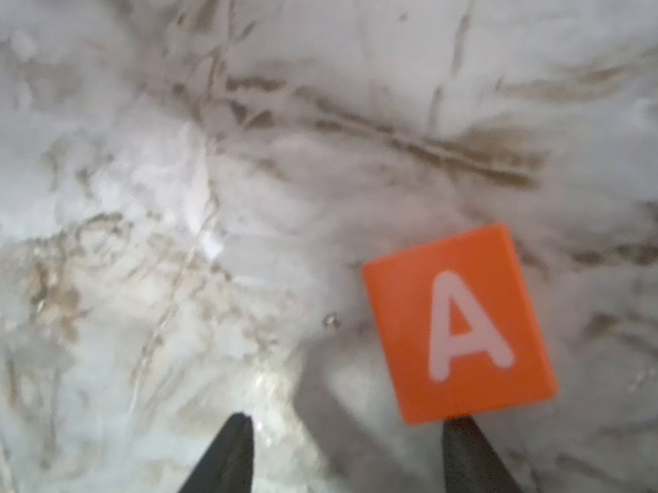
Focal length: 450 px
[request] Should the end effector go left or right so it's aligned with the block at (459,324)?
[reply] right
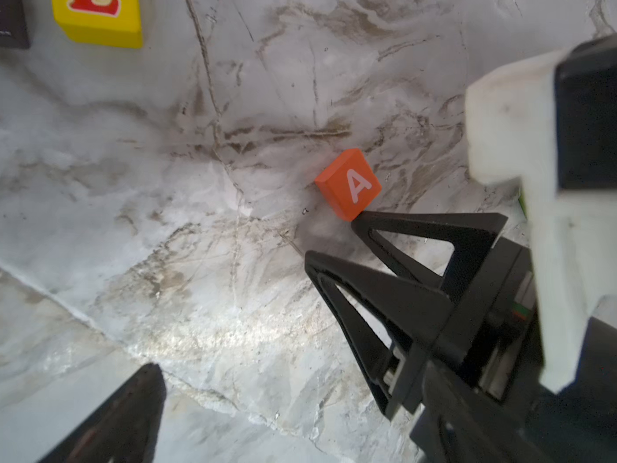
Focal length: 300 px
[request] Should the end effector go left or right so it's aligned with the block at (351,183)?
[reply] right
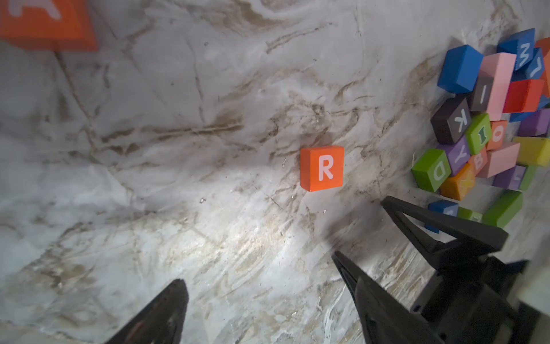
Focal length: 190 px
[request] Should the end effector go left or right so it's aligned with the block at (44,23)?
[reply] left
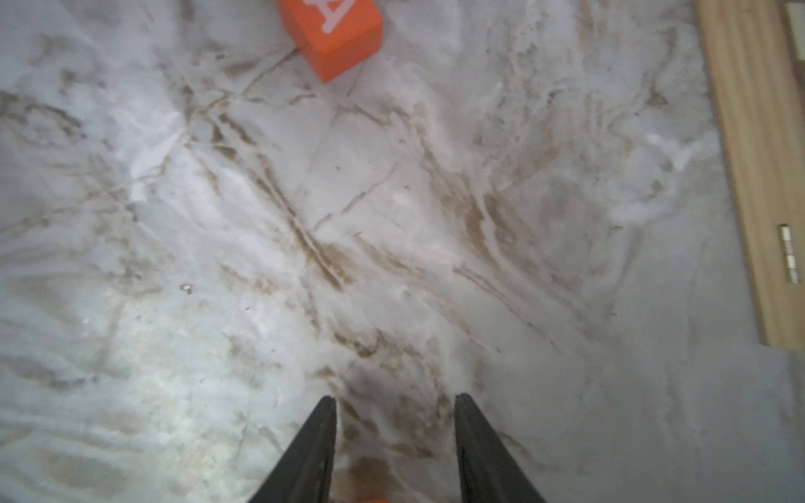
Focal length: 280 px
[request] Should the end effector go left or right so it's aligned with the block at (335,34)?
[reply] left
